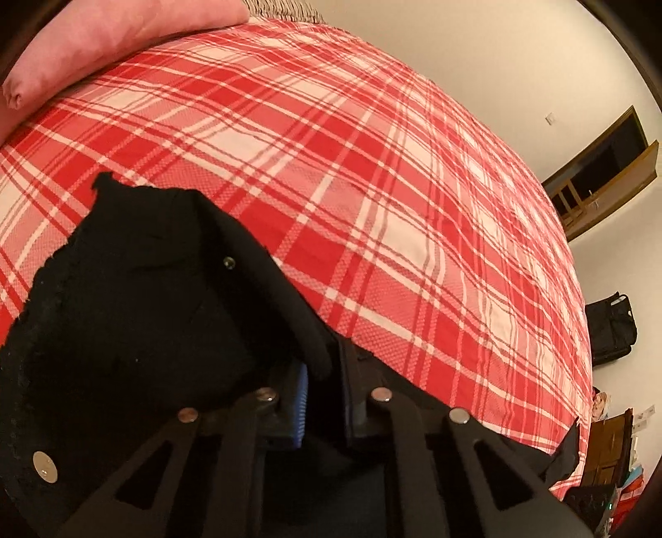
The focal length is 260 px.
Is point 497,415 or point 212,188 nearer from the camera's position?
point 212,188

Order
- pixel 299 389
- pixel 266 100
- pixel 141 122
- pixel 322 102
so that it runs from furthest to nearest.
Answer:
1. pixel 322 102
2. pixel 266 100
3. pixel 141 122
4. pixel 299 389

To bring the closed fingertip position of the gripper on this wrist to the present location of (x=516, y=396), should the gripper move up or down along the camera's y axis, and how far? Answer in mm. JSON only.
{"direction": "down", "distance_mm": 100}

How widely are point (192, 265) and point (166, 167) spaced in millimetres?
85

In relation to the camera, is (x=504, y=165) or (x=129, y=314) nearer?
(x=129, y=314)

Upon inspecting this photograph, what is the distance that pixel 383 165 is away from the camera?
0.246 m

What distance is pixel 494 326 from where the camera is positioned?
235mm

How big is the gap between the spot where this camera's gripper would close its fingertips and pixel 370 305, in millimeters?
53

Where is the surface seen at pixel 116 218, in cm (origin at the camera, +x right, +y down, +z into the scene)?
(-12.3, -3.8, 11.0)

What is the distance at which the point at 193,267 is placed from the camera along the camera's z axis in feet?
0.419

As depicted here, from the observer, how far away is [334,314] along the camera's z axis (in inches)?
6.05

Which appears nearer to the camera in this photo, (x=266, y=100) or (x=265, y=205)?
(x=265, y=205)

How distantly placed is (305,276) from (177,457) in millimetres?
123

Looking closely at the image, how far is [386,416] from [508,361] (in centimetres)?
25.7

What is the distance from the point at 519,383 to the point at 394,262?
0.761ft

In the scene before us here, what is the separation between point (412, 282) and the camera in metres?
0.193

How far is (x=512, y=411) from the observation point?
0.201 m

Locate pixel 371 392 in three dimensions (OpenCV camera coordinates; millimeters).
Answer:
(16, 37, 79)

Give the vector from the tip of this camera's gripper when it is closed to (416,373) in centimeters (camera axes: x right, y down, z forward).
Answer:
(6.5, 2.9, 3.1)

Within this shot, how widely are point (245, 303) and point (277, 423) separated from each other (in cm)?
7.5

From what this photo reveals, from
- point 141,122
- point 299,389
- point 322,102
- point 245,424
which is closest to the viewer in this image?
point 245,424

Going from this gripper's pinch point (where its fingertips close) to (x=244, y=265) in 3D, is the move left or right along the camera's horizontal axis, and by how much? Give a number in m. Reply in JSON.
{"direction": "left", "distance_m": 0.041}

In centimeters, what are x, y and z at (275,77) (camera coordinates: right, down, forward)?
(-6.3, -27.1, 24.9)

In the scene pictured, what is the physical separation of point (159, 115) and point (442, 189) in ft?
1.083

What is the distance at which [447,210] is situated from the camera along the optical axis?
26.9 cm

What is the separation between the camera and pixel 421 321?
0.598 ft

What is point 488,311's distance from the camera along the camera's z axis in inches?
9.38
